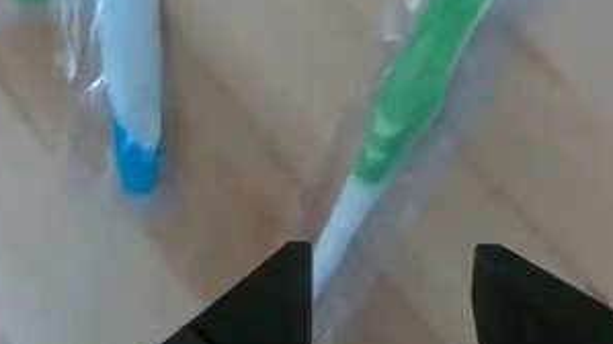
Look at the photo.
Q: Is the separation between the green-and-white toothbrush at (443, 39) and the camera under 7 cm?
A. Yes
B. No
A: B. No
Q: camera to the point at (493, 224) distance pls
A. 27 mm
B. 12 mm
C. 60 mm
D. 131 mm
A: D. 131 mm
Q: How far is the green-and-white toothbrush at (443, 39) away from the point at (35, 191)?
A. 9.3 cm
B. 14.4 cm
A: A. 9.3 cm
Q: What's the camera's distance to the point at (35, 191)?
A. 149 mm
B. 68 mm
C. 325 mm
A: A. 149 mm
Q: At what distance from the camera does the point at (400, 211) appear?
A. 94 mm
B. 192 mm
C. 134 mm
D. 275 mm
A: C. 134 mm
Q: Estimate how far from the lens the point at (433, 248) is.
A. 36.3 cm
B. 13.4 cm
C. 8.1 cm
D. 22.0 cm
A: B. 13.4 cm
